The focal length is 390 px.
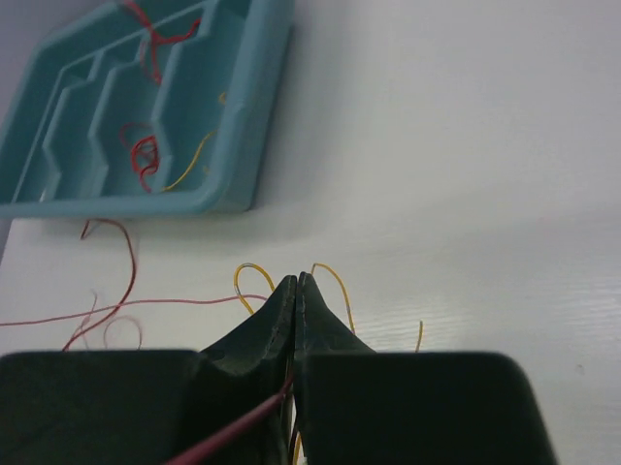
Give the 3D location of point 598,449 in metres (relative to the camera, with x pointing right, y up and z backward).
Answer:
(0.150, -0.112, -0.199)

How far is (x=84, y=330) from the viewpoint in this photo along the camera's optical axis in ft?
1.482

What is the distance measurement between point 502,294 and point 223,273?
0.807 ft

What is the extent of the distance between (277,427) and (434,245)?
0.763ft

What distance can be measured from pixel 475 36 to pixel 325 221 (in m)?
0.194

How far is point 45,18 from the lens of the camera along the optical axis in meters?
0.567

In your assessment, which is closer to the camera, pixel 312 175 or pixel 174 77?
pixel 312 175

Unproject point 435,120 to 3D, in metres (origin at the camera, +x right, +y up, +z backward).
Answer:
(0.098, 0.092, -0.305)

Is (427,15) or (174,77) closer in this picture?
(427,15)

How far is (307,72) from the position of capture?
398 mm

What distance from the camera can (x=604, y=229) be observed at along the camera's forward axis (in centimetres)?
22.6

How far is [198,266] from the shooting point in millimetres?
397

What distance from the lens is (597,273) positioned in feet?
0.726

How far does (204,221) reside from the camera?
0.413 meters

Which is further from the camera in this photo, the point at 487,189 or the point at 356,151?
the point at 356,151

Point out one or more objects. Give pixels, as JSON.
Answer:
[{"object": "yellow cable", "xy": [342, 285]}, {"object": "tray", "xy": [233, 194]}]

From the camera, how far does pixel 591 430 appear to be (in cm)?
20.3

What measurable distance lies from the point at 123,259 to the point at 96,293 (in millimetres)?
60
